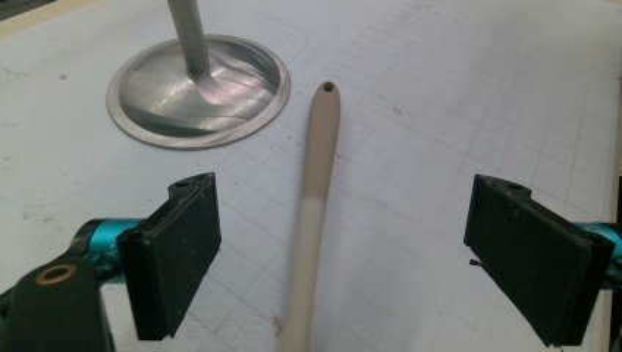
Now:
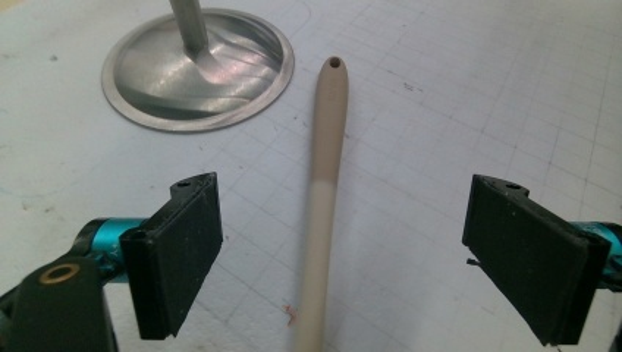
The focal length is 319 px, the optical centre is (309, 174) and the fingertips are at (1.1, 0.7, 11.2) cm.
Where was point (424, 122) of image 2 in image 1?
[412, 144]
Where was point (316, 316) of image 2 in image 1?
[303, 324]
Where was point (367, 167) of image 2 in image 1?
[356, 186]
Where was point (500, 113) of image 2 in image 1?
[485, 138]
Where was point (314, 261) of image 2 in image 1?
[303, 274]
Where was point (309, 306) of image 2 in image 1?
[296, 315]
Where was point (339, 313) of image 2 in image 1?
[325, 325]
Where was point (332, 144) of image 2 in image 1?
[323, 162]
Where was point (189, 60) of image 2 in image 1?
[191, 82]
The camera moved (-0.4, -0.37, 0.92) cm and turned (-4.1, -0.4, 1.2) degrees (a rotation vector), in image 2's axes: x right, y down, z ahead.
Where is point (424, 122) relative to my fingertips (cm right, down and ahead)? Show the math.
In image 1: (412, 144)
Lens distortion: small
With the camera's turn undone = (412, 144) rotated by (4.1, 0.4, -1.2) degrees = (415, 118)
Shift in x = 415 - 424 = -9 px, too small to triangulate
Estimated depth: about 23.2 cm
Right of the camera = (x - centre x) * depth / focal length = (424 - 309) * 23.2 / 319 = 8.4 cm
Down from the camera = (y - centre y) * depth / focal length = (122 - 174) * 23.2 / 319 = -3.8 cm
From the fingertips = (right, down, depth) - fingertips = (8.4, -3.8, 23.2) - (1.1, 0.7, 11.2) = (7.3, -4.5, 12.0) cm
Between the fingers? no
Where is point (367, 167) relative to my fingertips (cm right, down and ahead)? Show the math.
In image 1: (356, 186)
Lens distortion: small
With the camera's turn undone = (356, 186) rotated by (4.1, 0.4, -1.2) degrees = (358, 162)
Shift in x = 358 - 367 = -9 px, too small to triangulate
Estimated depth: about 20.8 cm
Right of the camera = (x - centre x) * depth / focal length = (367 - 309) * 20.8 / 319 = 3.8 cm
Down from the camera = (y - centre y) * depth / focal length = (167 - 174) * 20.8 / 319 = -0.5 cm
From the fingertips = (right, down, depth) - fingertips = (3.8, -0.5, 20.8) - (1.1, 0.7, 11.2) = (2.7, -1.2, 9.6) cm
Between the fingers? no
